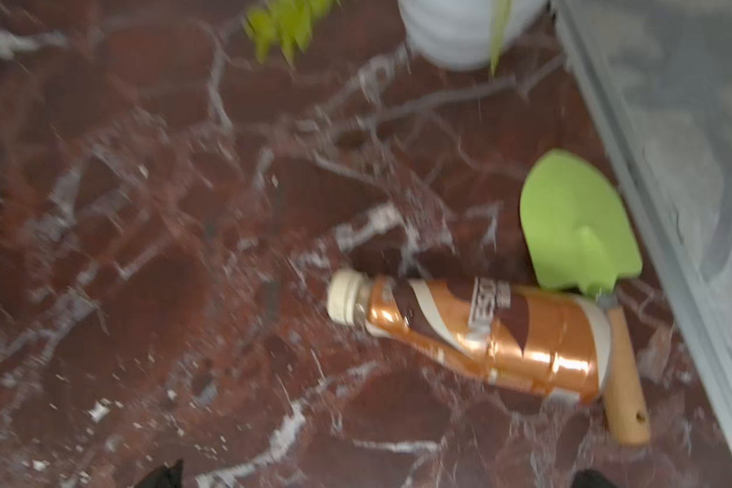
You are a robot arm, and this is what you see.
[request] Splitting the photo down the middle, which half would be wrong to throw away if the green trowel is needed, right or left?
[reply] Right.
[request] To centre the green trowel in the next shot, should the wrist yaw left or right?
[reply] Right.
[request] If paint floods the photo upward from the bottom, does the brown bottle at x=526, y=339 stay clear of it longer than the green trowel?
[reply] No.
[request] If you push the brown bottle at x=526, y=339 sideways from its left side, as seen from the camera, does it move away from the gripper or toward the gripper?
[reply] Away from the gripper.
